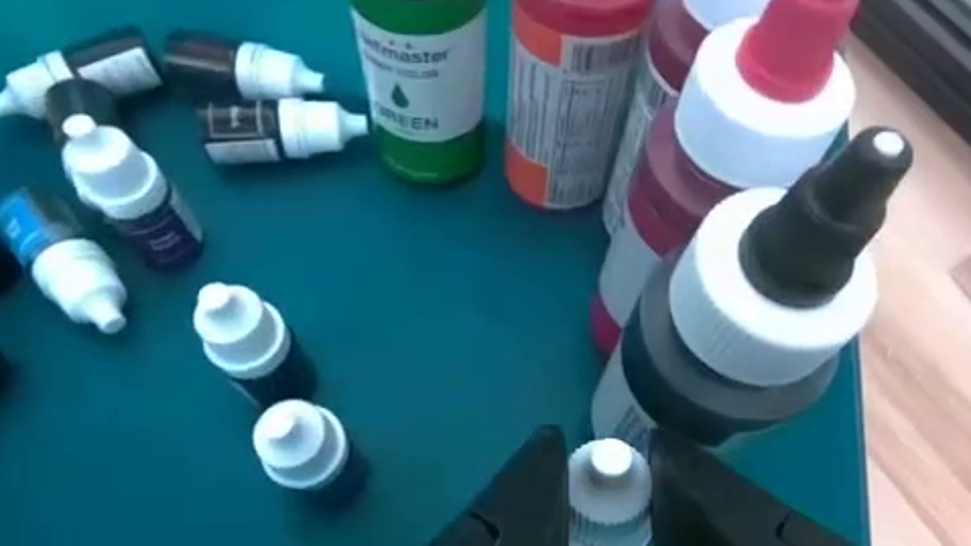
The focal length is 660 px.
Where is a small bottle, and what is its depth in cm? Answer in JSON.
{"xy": [114, 171], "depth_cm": 15.7}
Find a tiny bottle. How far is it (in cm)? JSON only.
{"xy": [252, 352], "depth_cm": 14.5}
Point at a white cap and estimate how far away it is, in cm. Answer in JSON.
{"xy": [610, 480], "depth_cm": 9.6}
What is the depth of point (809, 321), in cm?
9.2
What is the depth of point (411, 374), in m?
0.18
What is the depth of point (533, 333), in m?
0.19
